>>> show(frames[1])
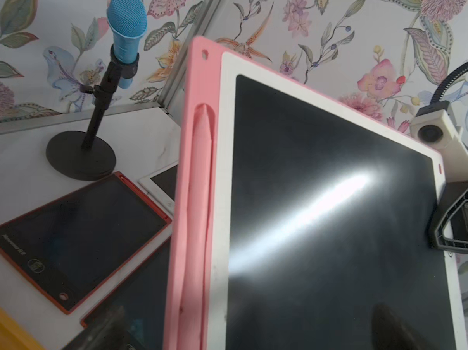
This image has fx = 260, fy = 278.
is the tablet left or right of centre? Left
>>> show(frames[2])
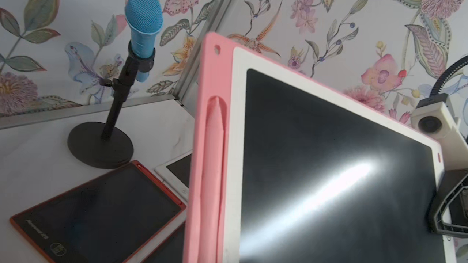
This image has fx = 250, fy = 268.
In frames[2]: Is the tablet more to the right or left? Left
